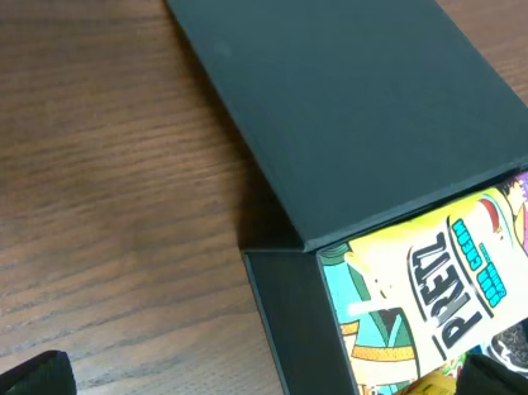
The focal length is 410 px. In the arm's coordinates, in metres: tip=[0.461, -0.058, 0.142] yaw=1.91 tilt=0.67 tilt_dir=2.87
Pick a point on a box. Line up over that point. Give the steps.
Box: pixel (386, 124)
Going straight down, the gripper lands at: (149, 305)
Gap right in the picture: about 0.112 m
Gap up in the picture: about 0.101 m
Picture right, in the arm's axes = (cos(yaw), sin(yaw)) = (cos(1.91), sin(1.91)) = (-0.333, 0.943)
Picture up, in the arm's axes = (-sin(yaw), cos(yaw)) = (-0.943, -0.333)
Move = gap right * picture right + gap up * picture up = 0.112 * (-0.333, 0.943) + 0.101 * (-0.943, -0.333) = (-0.133, 0.072) m
New position = tip + move = (0.461, -0.058) + (-0.133, 0.072) = (0.328, 0.014) m
Length of the move = sqrt((-0.133)^2 + 0.072^2) = 0.151 m
Lined up before moving (within 0.02 m)? 0.151 >= 0.02, so no
